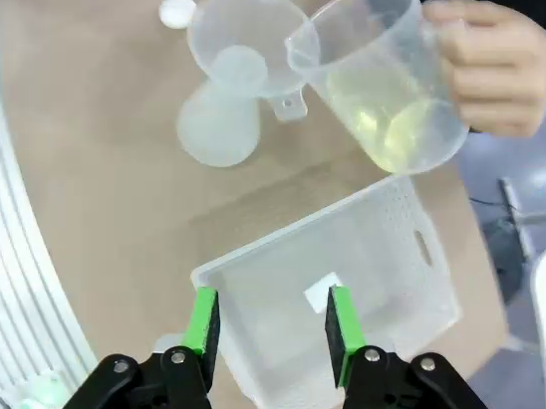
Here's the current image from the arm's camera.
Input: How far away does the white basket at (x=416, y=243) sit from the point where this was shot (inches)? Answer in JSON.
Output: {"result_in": 18.5}
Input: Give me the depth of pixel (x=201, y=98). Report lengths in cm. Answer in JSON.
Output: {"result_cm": 44.8}
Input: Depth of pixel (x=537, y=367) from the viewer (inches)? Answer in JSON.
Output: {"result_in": 62.3}
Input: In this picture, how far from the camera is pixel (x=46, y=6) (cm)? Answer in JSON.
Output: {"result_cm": 40.8}
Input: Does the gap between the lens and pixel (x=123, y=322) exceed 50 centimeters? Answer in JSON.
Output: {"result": false}
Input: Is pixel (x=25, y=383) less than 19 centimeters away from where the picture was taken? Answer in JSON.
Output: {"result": false}
